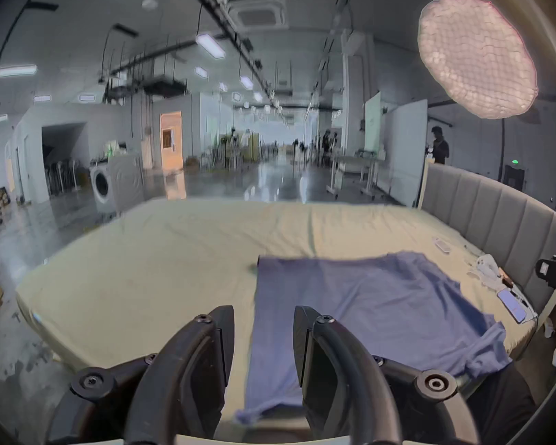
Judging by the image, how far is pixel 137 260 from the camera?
54.1 cm

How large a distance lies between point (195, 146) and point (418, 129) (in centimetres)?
660.3

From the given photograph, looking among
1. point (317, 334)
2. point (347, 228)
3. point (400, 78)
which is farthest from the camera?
point (400, 78)

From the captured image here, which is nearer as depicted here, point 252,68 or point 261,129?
point 252,68

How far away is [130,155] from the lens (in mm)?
2050

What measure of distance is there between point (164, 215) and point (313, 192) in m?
3.053

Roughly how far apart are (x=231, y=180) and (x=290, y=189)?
1.581 meters

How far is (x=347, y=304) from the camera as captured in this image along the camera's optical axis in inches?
16.85

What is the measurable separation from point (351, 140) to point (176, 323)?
6291 millimetres

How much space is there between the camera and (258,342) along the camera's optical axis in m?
0.328

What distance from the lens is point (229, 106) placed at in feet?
21.621

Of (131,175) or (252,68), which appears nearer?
(131,175)

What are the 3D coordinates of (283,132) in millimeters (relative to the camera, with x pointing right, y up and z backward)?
(255, 3400, -6861)

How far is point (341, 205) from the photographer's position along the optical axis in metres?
1.185

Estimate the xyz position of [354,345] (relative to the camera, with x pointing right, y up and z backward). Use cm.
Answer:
(3.2, -5.0, -6.5)

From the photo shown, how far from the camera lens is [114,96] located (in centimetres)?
439.9

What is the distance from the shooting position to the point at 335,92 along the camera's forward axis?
20.084 ft

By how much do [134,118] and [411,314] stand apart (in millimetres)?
8540

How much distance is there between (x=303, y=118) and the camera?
667.0cm

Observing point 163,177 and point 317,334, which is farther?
point 163,177

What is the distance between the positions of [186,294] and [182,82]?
26.784 ft

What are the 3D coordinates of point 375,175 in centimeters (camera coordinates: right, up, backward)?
(238.2, 112.8, -433.1)

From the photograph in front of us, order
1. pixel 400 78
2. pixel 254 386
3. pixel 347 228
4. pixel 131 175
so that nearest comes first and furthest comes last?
pixel 254 386 → pixel 347 228 → pixel 131 175 → pixel 400 78
